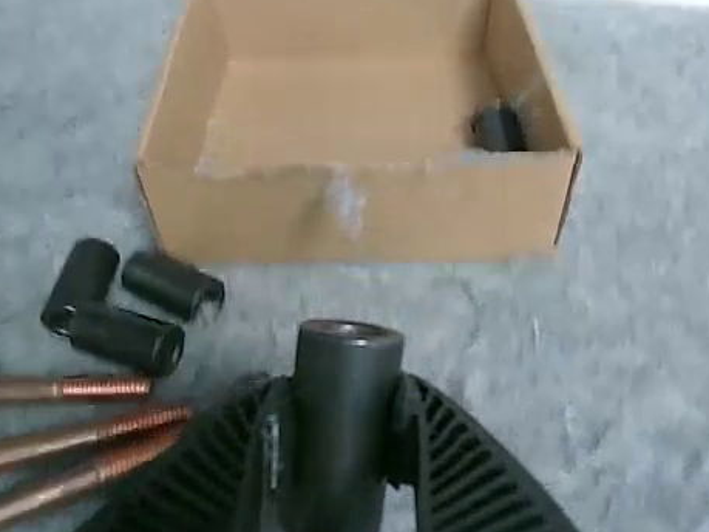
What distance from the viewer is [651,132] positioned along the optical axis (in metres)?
0.320

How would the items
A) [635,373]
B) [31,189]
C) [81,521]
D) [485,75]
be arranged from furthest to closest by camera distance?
[485,75] > [31,189] > [635,373] > [81,521]

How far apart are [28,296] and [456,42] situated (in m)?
0.240

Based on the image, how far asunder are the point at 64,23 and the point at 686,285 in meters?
0.361

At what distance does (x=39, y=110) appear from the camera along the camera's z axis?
0.350 metres

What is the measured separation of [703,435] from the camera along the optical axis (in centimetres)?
21.3

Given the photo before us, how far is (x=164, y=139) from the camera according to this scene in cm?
26.1

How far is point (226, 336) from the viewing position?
247mm

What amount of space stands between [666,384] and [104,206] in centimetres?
22.9

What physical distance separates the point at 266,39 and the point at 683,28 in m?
0.231

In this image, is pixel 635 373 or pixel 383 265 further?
pixel 383 265

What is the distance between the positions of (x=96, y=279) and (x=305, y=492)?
0.159 m

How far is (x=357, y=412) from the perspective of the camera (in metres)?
0.118

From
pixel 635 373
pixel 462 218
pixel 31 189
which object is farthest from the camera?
pixel 31 189

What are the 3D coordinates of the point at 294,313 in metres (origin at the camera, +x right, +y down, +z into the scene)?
(-0.022, 0.017, 0.253)

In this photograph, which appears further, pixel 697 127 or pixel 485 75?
pixel 485 75

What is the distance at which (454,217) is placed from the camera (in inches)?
9.89

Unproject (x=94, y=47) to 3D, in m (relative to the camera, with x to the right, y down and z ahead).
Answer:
(-0.143, -0.121, 0.392)

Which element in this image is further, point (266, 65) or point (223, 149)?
point (266, 65)

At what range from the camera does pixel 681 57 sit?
36.4cm

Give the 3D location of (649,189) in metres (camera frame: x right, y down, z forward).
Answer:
(0.125, -0.033, 0.293)

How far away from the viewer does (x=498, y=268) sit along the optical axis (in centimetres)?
26.4

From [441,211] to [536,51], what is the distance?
0.268 feet
